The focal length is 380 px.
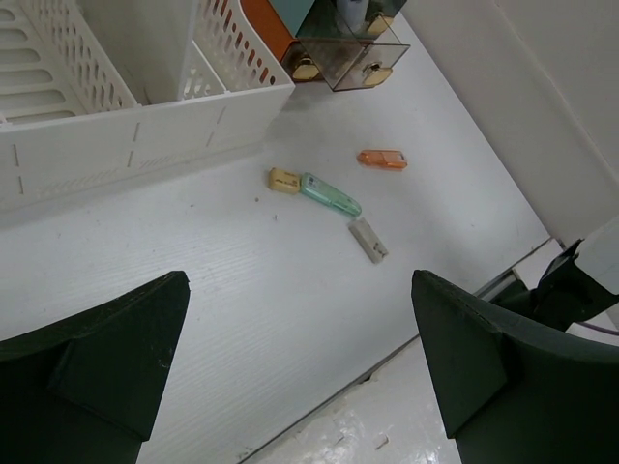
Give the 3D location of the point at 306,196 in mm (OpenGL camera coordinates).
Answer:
(-7, 47, -439)

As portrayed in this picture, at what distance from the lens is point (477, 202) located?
2.068 feet

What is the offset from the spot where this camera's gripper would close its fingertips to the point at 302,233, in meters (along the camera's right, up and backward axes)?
(-0.005, 0.021, -0.263)

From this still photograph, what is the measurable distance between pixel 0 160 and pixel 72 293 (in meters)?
0.10

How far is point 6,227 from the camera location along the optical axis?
0.901 feet

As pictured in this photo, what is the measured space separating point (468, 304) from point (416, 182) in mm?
486

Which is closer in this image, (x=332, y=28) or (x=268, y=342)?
(x=268, y=342)

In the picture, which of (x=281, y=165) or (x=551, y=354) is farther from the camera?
(x=281, y=165)

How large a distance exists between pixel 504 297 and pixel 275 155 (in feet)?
1.26

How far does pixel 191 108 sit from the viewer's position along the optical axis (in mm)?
303

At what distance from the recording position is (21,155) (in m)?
0.23

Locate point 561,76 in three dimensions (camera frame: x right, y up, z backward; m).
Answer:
(0.436, 0.281, -0.654)

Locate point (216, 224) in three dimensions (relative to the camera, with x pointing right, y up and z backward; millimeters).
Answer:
(-92, 12, -364)

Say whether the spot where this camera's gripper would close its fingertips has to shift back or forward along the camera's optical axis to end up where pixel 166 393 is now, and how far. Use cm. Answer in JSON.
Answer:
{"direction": "forward", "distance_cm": 13.1}

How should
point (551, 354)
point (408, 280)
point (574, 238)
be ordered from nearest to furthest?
point (551, 354)
point (408, 280)
point (574, 238)

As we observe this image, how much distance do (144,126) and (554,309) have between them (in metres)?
0.45

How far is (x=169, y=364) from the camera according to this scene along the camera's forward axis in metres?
0.13

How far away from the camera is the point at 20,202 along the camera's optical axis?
0.910 ft

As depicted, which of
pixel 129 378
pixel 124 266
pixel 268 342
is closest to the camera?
pixel 129 378

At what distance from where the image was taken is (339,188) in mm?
474

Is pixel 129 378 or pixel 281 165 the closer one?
pixel 129 378

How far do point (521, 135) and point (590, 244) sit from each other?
15.70 inches

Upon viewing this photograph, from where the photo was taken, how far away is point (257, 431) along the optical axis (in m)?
0.30

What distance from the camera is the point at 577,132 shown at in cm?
65.7

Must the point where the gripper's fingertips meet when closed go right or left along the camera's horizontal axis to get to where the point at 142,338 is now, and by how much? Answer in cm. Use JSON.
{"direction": "left", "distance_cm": 4.4}

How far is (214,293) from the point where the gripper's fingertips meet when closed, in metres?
0.20

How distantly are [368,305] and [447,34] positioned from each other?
0.65 m
